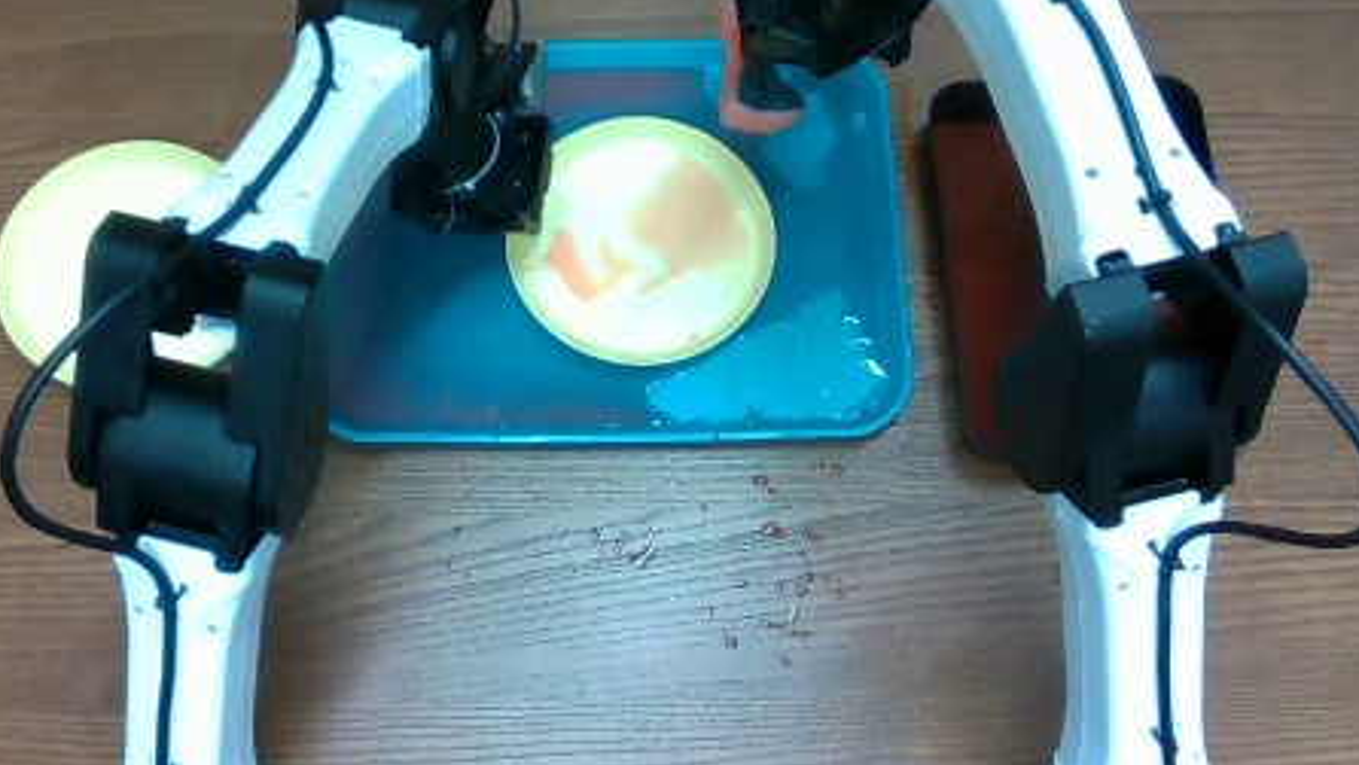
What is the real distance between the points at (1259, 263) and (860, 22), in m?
0.285
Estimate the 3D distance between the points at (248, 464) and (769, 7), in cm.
38.8
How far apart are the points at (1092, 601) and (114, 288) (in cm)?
44.3
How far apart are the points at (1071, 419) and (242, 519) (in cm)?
33.3
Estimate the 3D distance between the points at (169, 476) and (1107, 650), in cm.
41.8
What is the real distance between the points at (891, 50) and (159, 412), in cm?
45.2
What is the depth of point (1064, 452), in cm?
56.3
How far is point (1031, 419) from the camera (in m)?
0.589
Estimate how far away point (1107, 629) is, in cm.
61.9
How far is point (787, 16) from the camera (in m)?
0.762
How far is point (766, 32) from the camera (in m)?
0.763
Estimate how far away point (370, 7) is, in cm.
69.3
